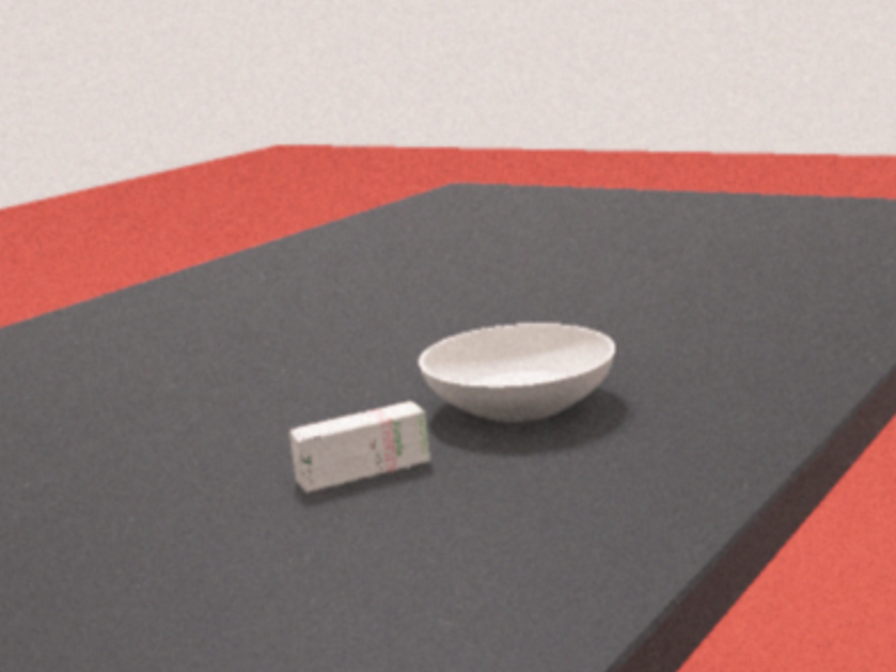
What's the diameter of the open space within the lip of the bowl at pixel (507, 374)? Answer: 97 millimeters
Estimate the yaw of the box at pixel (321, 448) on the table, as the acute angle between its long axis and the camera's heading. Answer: 68°
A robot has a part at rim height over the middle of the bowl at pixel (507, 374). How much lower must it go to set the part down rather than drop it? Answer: 22 millimeters
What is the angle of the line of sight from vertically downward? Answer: 73°
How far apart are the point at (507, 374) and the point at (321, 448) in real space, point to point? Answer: 145 millimeters
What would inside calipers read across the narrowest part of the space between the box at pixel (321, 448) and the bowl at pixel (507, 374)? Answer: 23 millimeters
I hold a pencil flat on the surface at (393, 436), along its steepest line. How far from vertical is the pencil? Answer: 0°
